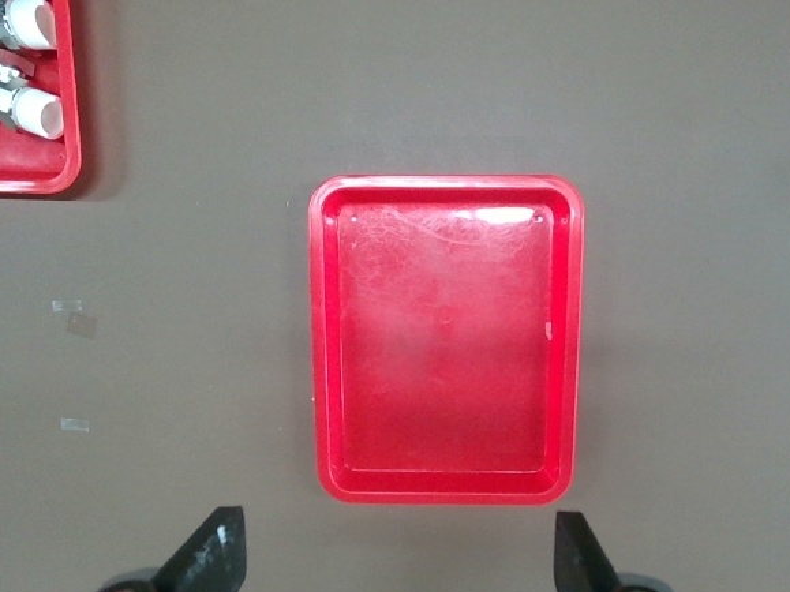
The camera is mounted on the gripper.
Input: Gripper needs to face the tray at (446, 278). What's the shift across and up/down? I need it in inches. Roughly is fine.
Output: 1 inch right; 3 inches up
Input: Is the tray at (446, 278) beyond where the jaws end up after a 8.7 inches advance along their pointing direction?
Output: Yes
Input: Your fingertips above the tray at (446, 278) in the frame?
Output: No
